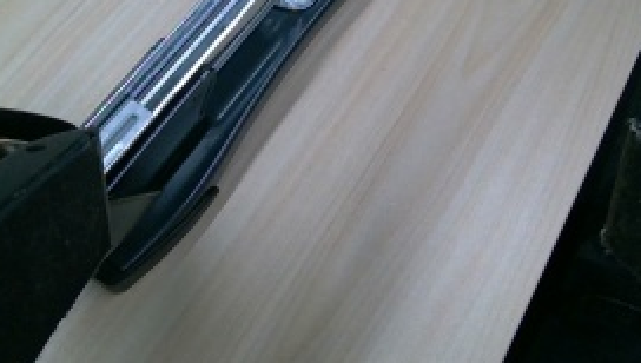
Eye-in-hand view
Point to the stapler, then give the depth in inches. (x=236, y=41), 7.0 inches
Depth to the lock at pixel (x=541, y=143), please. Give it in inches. This photo doesn't show any lock.
